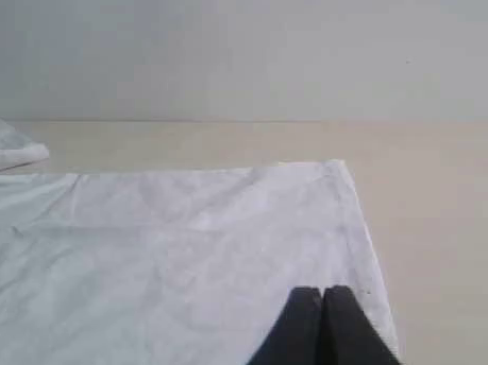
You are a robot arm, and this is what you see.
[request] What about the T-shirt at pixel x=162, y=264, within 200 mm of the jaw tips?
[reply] No.
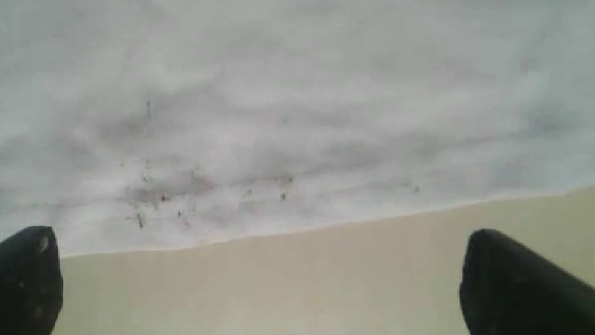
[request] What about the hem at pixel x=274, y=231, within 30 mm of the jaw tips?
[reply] No.
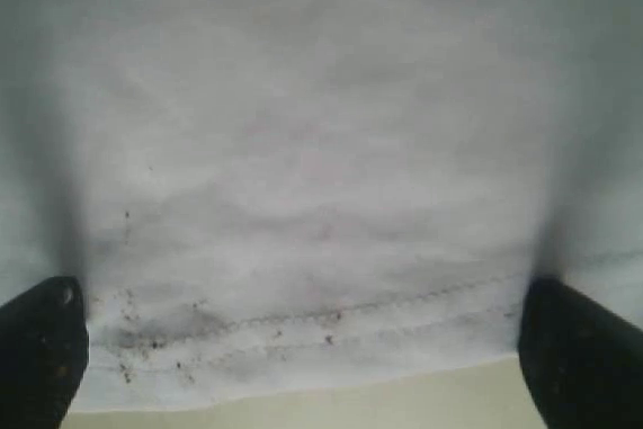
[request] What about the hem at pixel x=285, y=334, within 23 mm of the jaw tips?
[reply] Yes.
